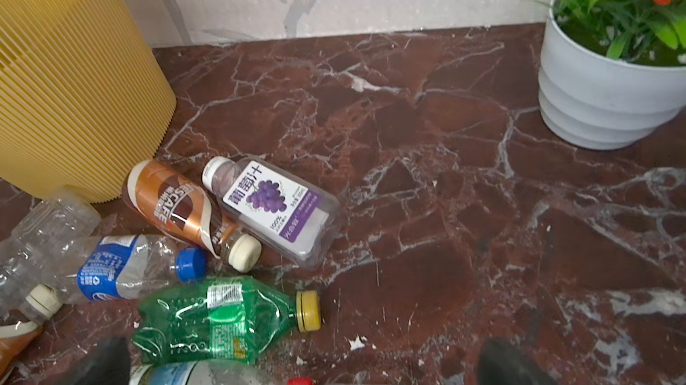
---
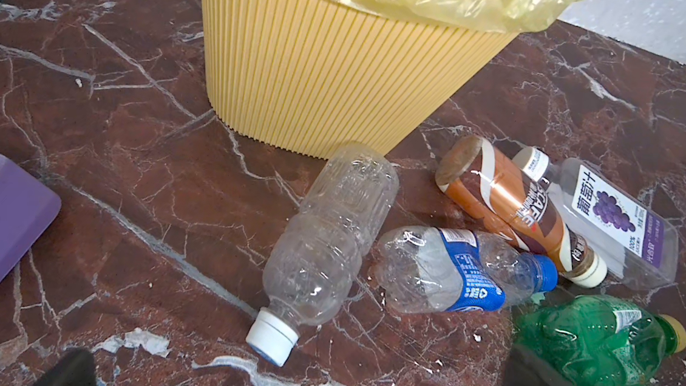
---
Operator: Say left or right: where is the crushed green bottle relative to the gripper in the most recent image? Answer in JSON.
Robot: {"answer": "right"}
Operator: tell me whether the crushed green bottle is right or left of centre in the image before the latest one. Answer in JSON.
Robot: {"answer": "left"}
